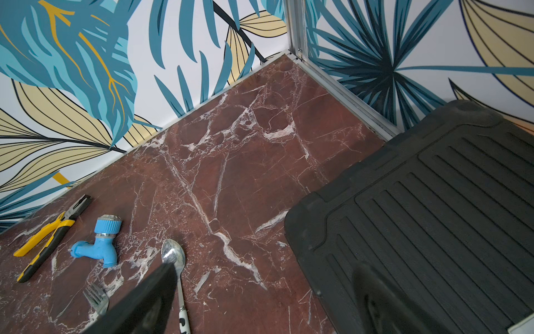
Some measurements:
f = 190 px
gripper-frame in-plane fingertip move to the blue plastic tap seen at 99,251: 293 millimeters left / 189 millimeters down
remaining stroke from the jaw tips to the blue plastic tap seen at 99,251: 168 millimeters
